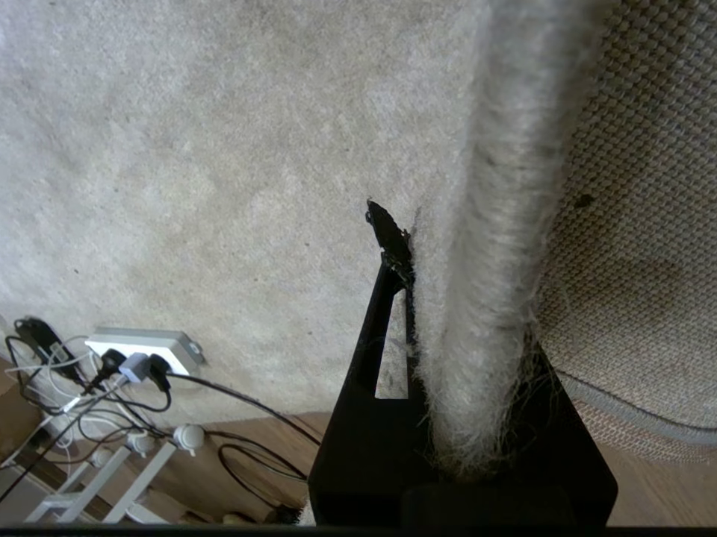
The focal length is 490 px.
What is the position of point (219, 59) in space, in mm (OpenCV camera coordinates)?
(-106, -162, 391)

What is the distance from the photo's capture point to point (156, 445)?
1128 millimetres

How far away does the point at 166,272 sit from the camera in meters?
0.638

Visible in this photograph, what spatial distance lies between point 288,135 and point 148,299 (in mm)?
409

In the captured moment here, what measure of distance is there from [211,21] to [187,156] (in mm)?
143

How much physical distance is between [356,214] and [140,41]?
22.4 centimetres

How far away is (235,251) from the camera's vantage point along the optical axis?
1.785ft

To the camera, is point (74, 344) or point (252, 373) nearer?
point (252, 373)

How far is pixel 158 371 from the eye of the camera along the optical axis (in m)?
0.733

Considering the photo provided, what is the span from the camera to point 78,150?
551 mm

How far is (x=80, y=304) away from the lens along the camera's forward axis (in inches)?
32.33

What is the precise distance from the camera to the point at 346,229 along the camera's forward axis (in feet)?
1.466

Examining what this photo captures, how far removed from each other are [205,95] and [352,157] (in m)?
0.139

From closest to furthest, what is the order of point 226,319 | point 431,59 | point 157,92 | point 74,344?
point 431,59 → point 157,92 → point 226,319 → point 74,344

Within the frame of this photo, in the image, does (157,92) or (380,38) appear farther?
(157,92)

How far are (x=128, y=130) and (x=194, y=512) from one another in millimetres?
1339

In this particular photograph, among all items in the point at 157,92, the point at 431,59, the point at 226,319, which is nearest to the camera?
the point at 431,59

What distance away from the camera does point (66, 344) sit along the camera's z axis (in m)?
0.967

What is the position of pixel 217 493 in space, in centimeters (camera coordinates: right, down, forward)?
(-34.5, 55.8, 122.8)

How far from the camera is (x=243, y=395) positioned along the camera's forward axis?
776mm

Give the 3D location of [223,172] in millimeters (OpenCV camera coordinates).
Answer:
(-125, -89, 471)

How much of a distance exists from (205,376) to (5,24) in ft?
1.680

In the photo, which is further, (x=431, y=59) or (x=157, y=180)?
(x=157, y=180)
